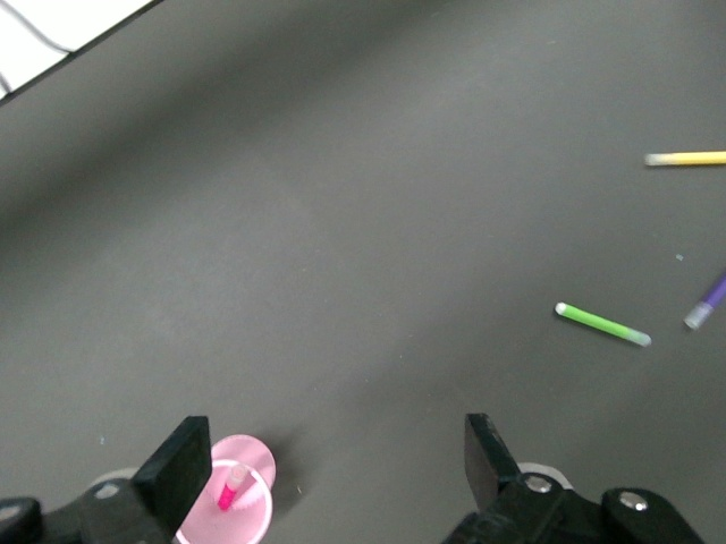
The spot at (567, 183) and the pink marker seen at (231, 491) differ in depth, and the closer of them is the pink marker seen at (231, 491).
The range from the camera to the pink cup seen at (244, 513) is 46 cm.
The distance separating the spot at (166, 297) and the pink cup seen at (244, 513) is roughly 25 cm.
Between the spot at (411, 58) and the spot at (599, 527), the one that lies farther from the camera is the spot at (411, 58).
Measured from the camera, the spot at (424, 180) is 55 cm away.
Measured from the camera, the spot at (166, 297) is 50 cm away.
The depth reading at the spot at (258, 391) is 51 cm.
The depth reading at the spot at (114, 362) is 49 cm.
